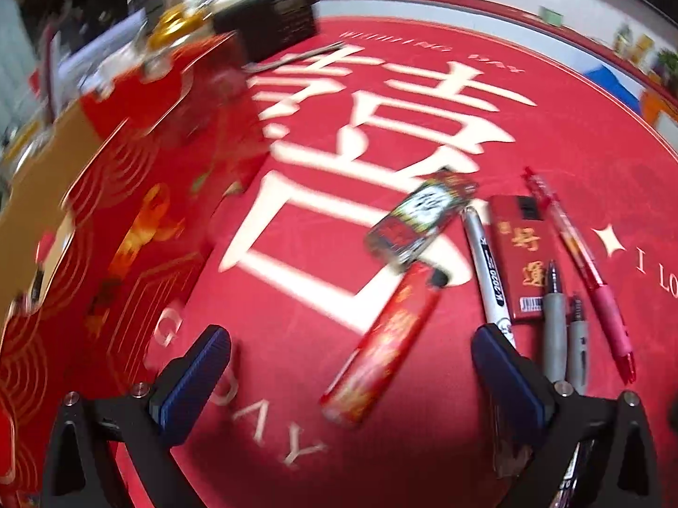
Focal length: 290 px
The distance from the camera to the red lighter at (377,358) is 0.104 m.
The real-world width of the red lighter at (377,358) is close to 0.018 m.
